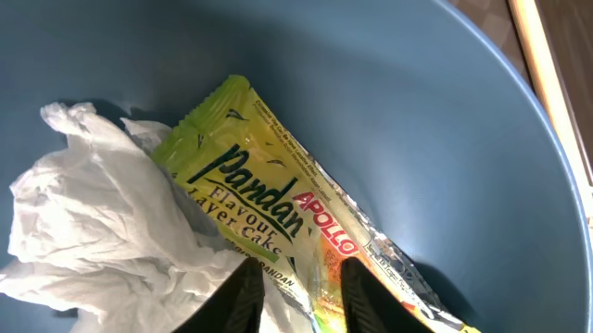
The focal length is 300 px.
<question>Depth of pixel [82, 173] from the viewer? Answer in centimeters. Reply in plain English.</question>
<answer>The depth of pixel [82, 173] is 9.9cm.</answer>
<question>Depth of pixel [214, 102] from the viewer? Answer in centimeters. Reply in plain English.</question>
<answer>The depth of pixel [214, 102] is 10.5cm.</answer>
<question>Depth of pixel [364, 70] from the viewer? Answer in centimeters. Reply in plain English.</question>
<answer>The depth of pixel [364, 70] is 9.6cm.</answer>
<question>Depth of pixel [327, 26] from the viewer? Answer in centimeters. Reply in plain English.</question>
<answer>The depth of pixel [327, 26] is 8.5cm.</answer>
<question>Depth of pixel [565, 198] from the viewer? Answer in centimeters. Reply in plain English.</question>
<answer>The depth of pixel [565, 198] is 8.1cm.</answer>
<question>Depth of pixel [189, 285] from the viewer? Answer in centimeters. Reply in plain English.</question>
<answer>The depth of pixel [189, 285] is 10.7cm.</answer>
